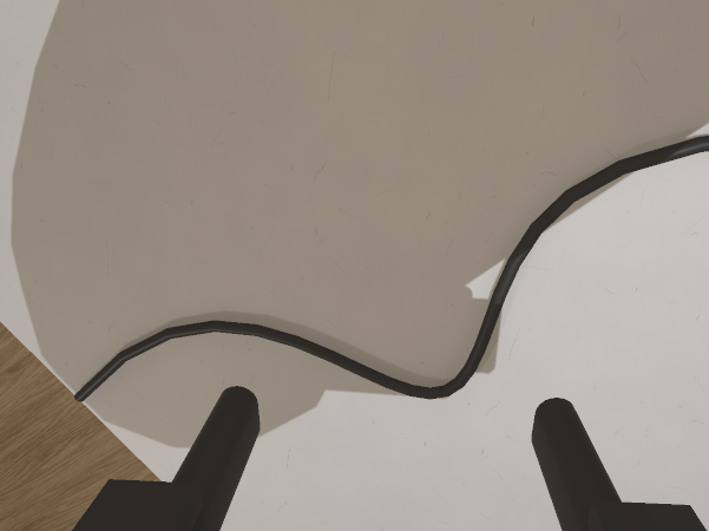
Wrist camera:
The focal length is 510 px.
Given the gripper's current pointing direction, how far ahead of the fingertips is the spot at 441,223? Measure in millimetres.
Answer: 101 millimetres
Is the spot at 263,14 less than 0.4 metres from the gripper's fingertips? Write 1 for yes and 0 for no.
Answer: 1
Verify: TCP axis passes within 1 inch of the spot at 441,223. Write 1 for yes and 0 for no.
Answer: 0
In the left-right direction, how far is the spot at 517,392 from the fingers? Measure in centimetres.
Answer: right by 6.8 centimetres
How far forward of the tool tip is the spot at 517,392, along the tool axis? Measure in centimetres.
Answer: 9.7 centimetres
